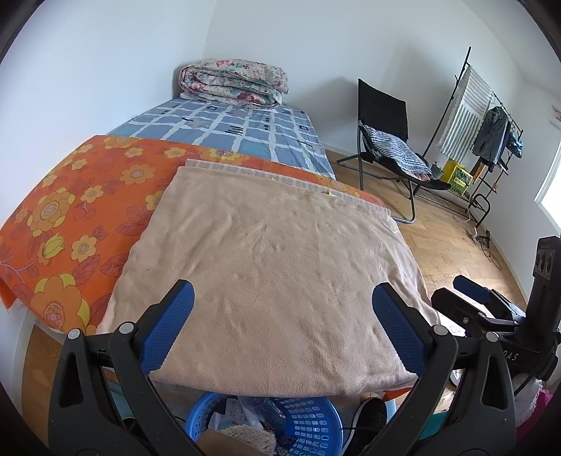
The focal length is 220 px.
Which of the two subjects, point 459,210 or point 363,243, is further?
point 459,210

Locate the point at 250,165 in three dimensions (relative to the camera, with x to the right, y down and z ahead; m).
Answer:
(-0.094, -0.174, 0.648)

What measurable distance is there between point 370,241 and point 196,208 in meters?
0.419

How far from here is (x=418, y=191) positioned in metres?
1.897

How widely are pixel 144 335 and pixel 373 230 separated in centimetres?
58.0

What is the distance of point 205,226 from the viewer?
1.309ft

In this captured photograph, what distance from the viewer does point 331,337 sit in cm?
30.6

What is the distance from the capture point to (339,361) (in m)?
0.278

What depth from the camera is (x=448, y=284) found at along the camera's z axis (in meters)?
0.998

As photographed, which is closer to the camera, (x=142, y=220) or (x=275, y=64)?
(x=142, y=220)

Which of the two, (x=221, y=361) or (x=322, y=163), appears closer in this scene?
(x=221, y=361)

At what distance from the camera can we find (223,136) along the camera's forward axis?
826 millimetres

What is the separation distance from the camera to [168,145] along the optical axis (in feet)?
2.022

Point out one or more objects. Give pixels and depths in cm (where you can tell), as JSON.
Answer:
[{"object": "orange flowered cloth", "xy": [77, 210]}, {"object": "clothes rack", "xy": [457, 84]}, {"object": "folded floral quilt", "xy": [235, 81], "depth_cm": 116.4}, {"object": "black folding chair", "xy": [383, 110], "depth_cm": 147.8}, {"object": "beige towel", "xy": [281, 281], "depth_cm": 36.0}, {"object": "blue plastic basket", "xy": [309, 424]}]

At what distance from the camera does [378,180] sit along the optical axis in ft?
5.934

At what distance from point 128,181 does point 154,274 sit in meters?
0.300

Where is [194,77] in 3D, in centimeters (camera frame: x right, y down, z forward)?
(-56.5, -94.0, 109.6)

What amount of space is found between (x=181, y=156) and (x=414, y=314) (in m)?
0.667
